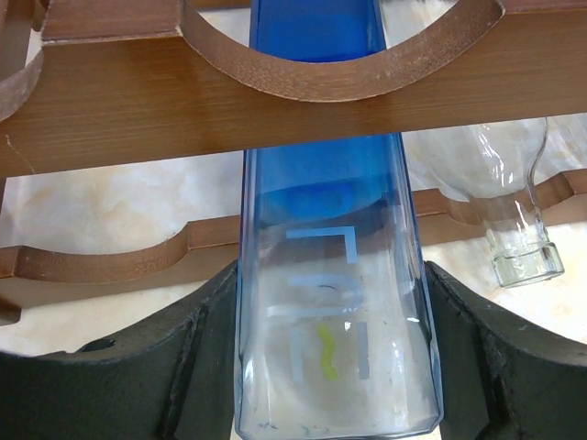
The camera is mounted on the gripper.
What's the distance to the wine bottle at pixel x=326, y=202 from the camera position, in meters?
0.135 meters or so.
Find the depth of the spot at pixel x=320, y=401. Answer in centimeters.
About 11.1 centimeters.
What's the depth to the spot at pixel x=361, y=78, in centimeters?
Somewhere near 10.4 centimeters.
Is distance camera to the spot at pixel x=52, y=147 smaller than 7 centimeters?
no
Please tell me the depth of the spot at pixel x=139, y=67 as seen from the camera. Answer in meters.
Its depth is about 0.087 meters.
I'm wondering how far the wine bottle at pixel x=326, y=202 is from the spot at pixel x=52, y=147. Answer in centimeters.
~7.8 centimeters
